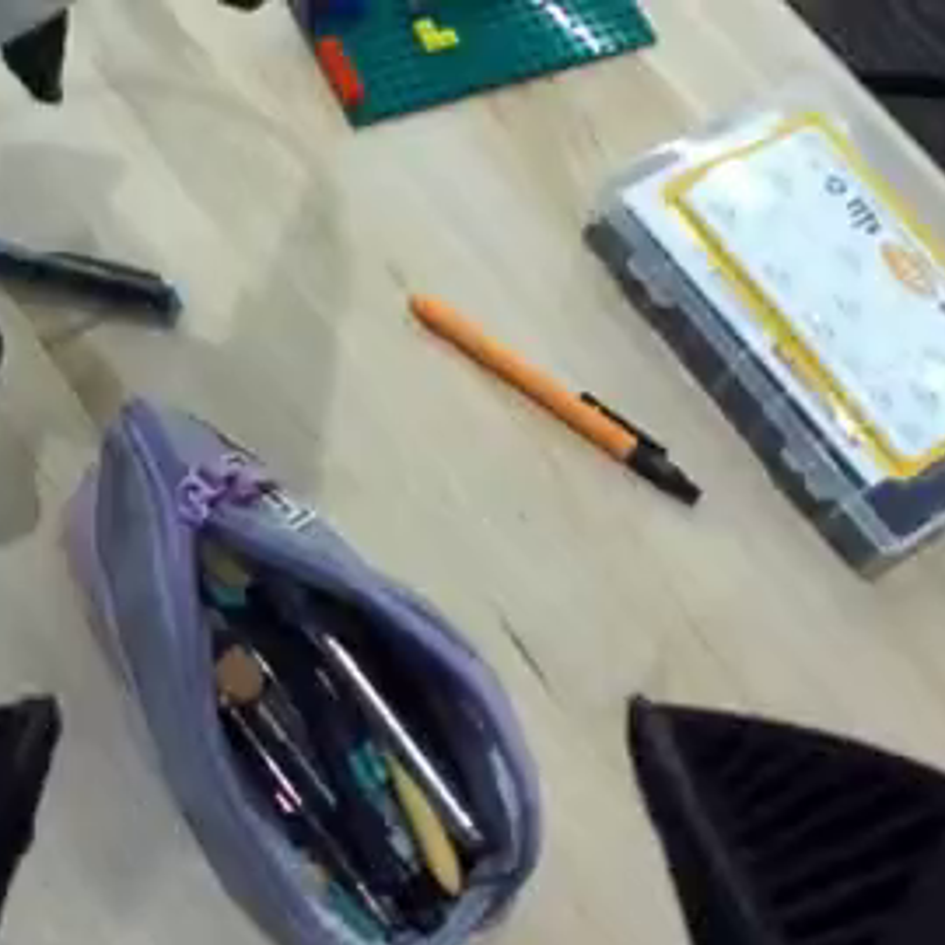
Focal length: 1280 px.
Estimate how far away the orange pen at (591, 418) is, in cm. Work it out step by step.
Actual size ≈ 14.4 cm
Edges: (414, 295), (697, 493)
Apparent size = sqrt((697 - 414)^2 + (493 - 295)^2) = 345 px
Depth = focal length * actual size / apparent size = 1280 * 14.4 / 345 = 53.4 cm
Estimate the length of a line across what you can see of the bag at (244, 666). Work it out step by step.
Actual size ≈ 21.4 cm
Edges: (76, 498), (494, 916)
Apparent size = sqrt((494 - 76)^2 + (916 - 498)^2) = 591 px
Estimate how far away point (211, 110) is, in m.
0.570
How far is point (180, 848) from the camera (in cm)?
45.8
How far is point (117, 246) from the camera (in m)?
0.541
